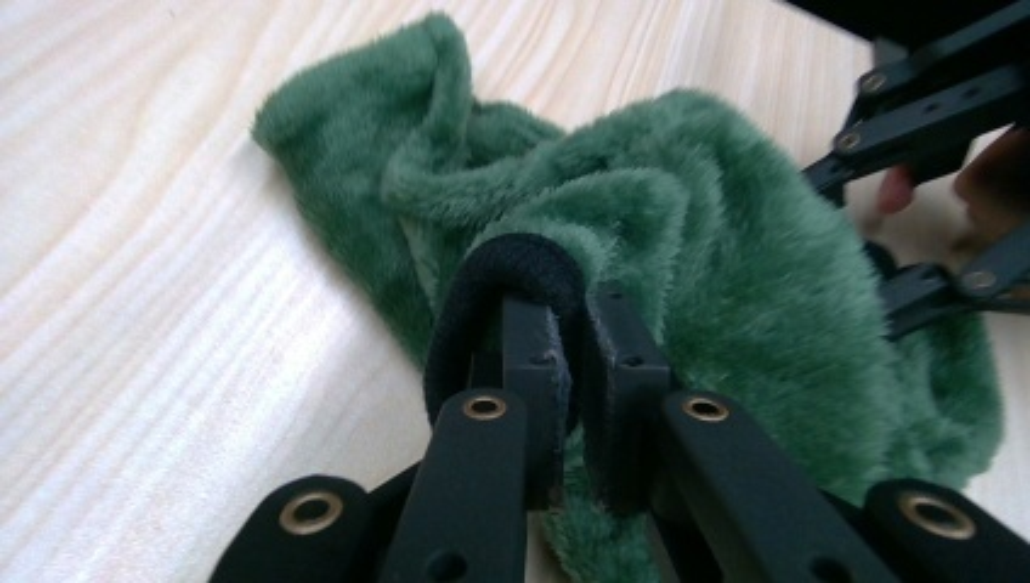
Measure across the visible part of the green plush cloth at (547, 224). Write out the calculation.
Actual size ~ 24.5 cm
Endpoints: (255, 133), (990, 364)
Apparent size = sqrt((990 - 255)**2 + (364 - 133)**2) = 770 px
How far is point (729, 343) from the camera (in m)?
0.12
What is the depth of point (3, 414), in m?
0.12
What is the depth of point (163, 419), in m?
0.13
